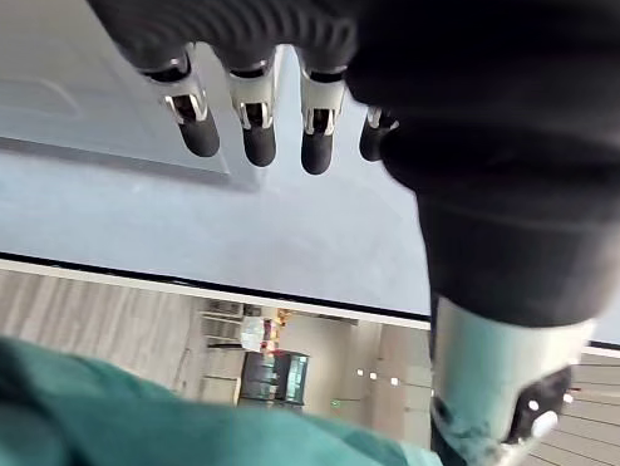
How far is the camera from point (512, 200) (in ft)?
0.16

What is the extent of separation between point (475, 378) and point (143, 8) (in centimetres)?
8.7

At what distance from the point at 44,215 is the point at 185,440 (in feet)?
1.26

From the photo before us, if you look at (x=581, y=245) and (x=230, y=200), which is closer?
(x=581, y=245)

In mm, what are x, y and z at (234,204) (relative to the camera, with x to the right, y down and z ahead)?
(-80, -30, 397)

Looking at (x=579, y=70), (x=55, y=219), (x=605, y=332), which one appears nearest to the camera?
(x=579, y=70)

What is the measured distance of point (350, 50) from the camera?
0.07m

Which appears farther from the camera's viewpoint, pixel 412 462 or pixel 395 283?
pixel 395 283

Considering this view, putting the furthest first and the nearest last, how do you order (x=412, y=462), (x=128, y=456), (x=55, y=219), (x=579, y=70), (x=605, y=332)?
(x=605, y=332) → (x=55, y=219) → (x=412, y=462) → (x=128, y=456) → (x=579, y=70)

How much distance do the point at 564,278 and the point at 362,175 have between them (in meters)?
0.38

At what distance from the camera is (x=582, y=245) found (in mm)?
52

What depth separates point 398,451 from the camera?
101mm

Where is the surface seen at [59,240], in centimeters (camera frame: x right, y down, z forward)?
(-24.0, 0.7, 36.5)

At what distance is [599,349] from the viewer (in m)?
0.50

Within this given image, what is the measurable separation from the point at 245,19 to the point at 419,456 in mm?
109

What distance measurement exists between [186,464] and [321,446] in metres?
0.03

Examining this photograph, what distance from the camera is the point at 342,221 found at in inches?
16.08

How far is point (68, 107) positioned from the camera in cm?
28.7

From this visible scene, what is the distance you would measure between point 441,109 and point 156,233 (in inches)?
14.69

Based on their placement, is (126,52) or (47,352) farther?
(47,352)

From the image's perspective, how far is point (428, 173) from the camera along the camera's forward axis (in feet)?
0.18

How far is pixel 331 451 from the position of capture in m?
0.08

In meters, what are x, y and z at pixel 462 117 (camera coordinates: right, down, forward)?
(0.019, -0.014, 0.047)
